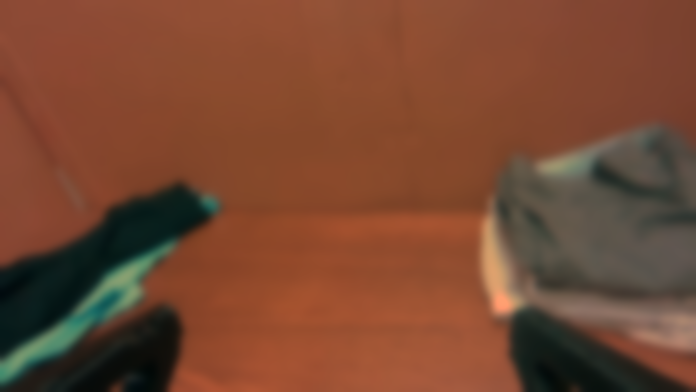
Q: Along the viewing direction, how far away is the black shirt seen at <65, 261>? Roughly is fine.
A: The camera is 63 cm from the black shirt seen at <65, 261>.
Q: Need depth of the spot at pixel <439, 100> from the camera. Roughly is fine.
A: It's roughly 57 cm from the lens.
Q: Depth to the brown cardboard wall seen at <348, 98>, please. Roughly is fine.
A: Depth: 61 cm.
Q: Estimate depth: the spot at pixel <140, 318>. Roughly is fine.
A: Approximately 8 cm.
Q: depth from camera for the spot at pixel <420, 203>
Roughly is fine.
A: It's roughly 67 cm from the lens.
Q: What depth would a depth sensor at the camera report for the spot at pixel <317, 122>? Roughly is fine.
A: Somewhere near 64 cm.
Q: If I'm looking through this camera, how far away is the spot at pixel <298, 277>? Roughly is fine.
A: That's 55 cm.
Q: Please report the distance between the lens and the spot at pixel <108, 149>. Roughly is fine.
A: Around 82 cm.
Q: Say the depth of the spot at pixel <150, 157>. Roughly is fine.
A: The camera is 79 cm from the spot at pixel <150, 157>.
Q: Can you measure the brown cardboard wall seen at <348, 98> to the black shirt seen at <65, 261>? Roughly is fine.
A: Roughly 59 cm.
